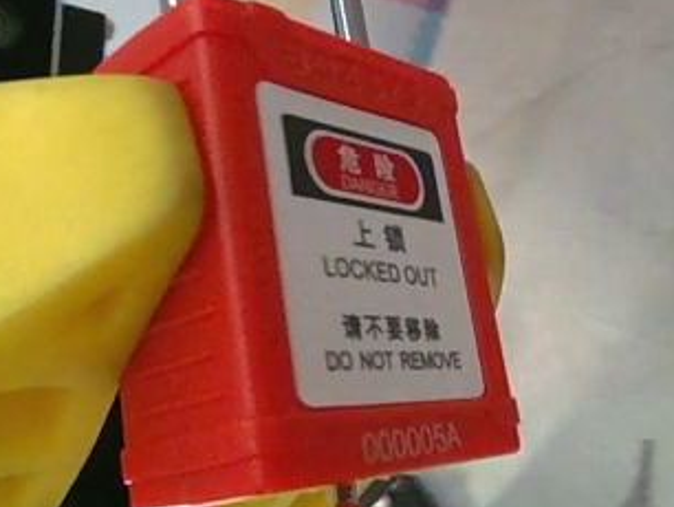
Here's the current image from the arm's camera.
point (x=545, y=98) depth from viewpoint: 50 centimeters.
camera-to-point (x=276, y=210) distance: 8 centimeters.
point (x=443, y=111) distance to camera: 10 centimeters.
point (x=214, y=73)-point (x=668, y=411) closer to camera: Point (x=214, y=73).
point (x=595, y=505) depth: 42 centimeters.
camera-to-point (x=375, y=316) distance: 8 centimeters.
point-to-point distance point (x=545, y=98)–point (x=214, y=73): 45 centimeters.
